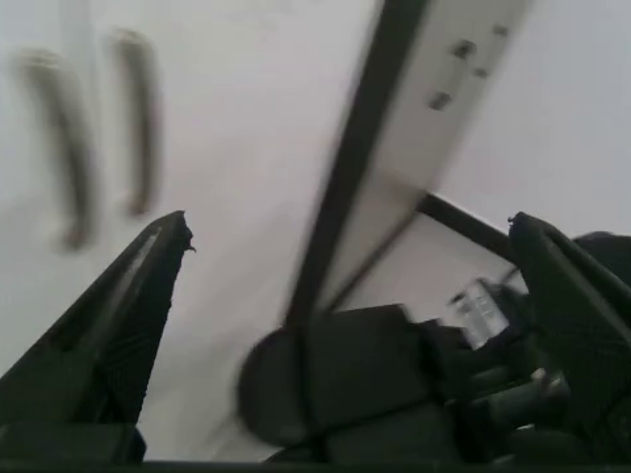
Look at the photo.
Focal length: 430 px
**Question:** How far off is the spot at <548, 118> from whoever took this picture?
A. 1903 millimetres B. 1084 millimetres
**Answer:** B

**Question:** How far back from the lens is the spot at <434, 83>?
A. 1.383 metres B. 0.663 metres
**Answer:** B

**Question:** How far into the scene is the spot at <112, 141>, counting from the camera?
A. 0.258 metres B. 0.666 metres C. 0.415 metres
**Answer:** A

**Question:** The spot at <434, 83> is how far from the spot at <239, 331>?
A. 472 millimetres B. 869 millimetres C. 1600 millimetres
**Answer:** A

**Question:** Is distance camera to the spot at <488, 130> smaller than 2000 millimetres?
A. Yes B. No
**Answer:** A

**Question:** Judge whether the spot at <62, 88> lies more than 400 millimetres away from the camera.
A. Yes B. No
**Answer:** B

